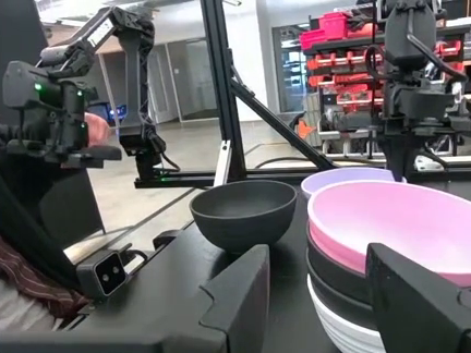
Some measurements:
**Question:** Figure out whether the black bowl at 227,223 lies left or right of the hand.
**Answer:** left

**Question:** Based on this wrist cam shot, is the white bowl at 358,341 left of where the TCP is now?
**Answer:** no

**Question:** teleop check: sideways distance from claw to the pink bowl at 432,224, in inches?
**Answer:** 4.8 in to the right

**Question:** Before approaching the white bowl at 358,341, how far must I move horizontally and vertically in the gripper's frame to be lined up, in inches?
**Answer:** 1.5 in to the right / 4.5 in down

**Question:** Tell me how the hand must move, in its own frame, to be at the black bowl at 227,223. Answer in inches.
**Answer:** 3.1 in to the left / 4.9 in down / 11.6 in forward

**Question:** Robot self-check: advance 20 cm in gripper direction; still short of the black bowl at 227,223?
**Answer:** yes

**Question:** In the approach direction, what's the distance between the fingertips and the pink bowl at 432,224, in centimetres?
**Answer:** 18.6 cm

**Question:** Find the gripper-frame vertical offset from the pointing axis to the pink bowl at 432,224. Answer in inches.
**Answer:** 2.9 in down

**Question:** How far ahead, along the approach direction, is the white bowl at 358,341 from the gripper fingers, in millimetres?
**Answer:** 89 mm

